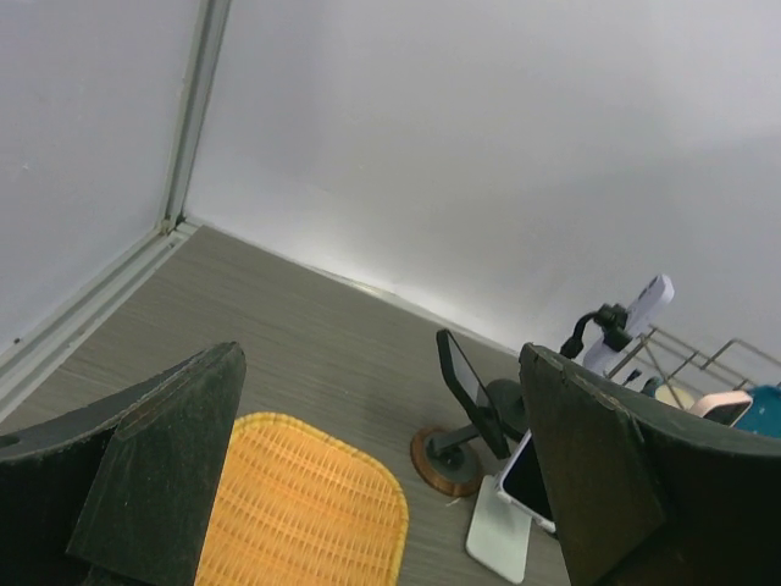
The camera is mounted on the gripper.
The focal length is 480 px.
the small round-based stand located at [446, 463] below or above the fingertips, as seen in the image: below
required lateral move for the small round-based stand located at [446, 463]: right
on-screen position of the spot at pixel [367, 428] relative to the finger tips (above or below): below
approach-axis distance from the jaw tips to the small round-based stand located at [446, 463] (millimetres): 120
